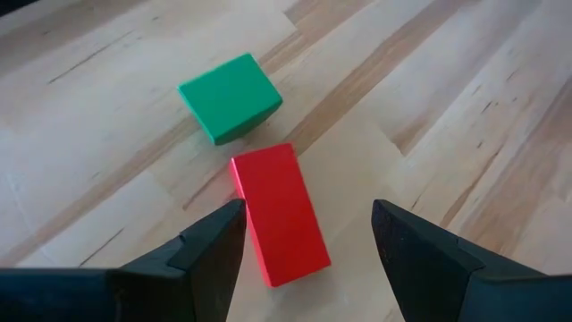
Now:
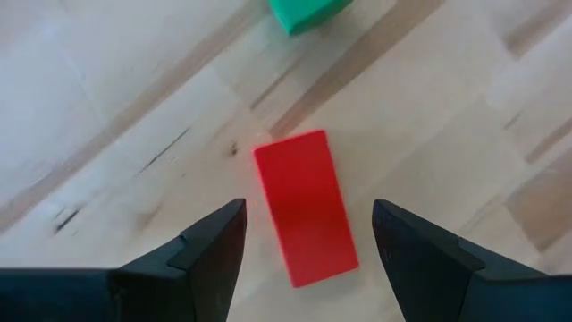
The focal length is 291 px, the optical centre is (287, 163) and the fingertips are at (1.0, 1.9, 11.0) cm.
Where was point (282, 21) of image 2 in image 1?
[209, 133]
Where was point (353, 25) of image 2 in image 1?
[273, 134]
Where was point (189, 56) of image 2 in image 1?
[127, 164]
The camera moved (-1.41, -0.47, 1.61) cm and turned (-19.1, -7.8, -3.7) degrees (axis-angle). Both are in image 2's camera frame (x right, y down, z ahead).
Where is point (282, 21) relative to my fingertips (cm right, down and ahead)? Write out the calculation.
Match in image 1: (209, 133)
Lens distortion: small
Without the rotation = (209, 133) rotated by (19.1, 7.8, 3.7) degrees = (251, 25)
Disparity in x = 251 - 282 = -31 px
Pixels from centre = 251 - 287 = -36 px
Depth = (focal length · move right - pixels from centre · move ahead) / disparity = (291 · (-1.41) - (-36) · 1.61) / (-31) = (-410.31 - (-57.96)) / (-31) = -352.35 / (-31) = 11.4 cm
Right of the camera = (x - centre x) · depth / focal length = (282 - 287) · 11.4 / 291 = -0.2 cm
Down from the camera = (y - centre y) · depth / focal length = (21 - 163) · 11.4 / 291 = -5.6 cm
Offset = (right, down, depth) - fingertips = (-0.2, -5.6, 11.4) - (1.0, 1.9, 11.0) = (-1.2, -7.5, 0.4) cm
Between the fingers? no
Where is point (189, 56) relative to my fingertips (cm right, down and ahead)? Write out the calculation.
Match in image 1: (127, 164)
Lens distortion: small
Without the rotation = (127, 164) rotated by (19.1, 7.8, 3.7) degrees = (171, 57)
Disparity in x = 171 - 189 = -18 px
Pixels from centre = 171 - 287 = -116 px
Depth = (focal length · move right - pixels from centre · move ahead) / disparity = (291 · (-1.41) - (-116) · 1.61) / (-18) = (-410.31 - (-186.76)) / (-18) = -223.55 / (-18) = 12.4 cm
Right of the camera = (x - centre x) · depth / focal length = (189 - 287) · 12.4 / 291 = -4.2 cm
Down from the camera = (y - centre y) · depth / focal length = (56 - 163) · 12.4 / 291 = -4.6 cm
Offset = (right, down, depth) - fingertips = (-4.2, -4.6, 12.4) - (1.0, 1.9, 11.0) = (-5.2, -6.5, 1.4) cm
Between the fingers? no
